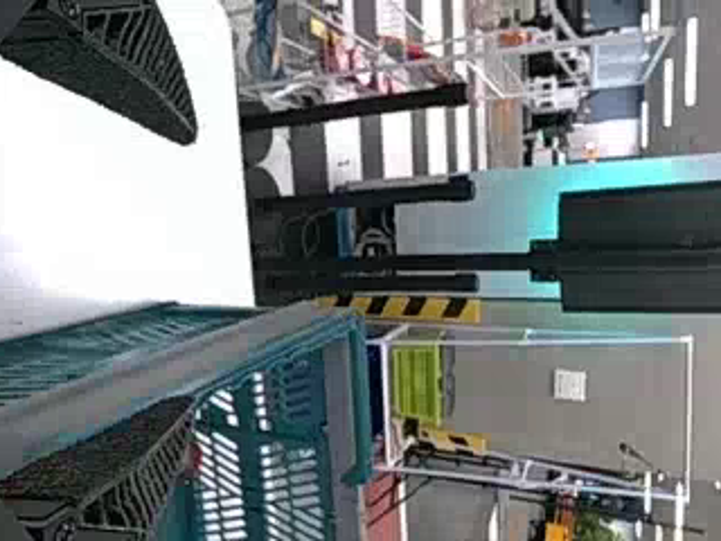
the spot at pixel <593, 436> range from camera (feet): 6.6
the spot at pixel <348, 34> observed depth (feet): 5.8
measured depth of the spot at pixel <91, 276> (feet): 1.6
